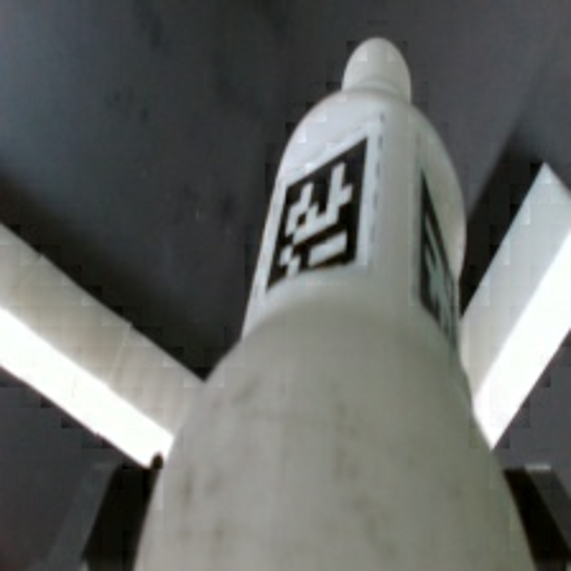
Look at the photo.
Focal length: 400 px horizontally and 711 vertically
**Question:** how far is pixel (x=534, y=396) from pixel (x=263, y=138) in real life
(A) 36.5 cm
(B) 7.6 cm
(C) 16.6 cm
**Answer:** (C)

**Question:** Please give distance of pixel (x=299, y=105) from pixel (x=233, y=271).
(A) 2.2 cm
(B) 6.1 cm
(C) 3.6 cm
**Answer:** (B)

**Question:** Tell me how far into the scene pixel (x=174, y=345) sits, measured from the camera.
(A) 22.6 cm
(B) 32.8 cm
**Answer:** (A)

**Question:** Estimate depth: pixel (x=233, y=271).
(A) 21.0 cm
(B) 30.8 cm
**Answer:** (A)

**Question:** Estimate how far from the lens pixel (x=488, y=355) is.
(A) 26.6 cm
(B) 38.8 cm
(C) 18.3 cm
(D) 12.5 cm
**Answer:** (C)

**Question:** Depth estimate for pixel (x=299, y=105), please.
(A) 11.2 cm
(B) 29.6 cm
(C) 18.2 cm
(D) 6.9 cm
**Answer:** (C)

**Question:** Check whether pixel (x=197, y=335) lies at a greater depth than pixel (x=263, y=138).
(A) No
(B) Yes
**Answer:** (B)

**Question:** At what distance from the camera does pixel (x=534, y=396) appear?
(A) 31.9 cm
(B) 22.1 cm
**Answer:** (B)

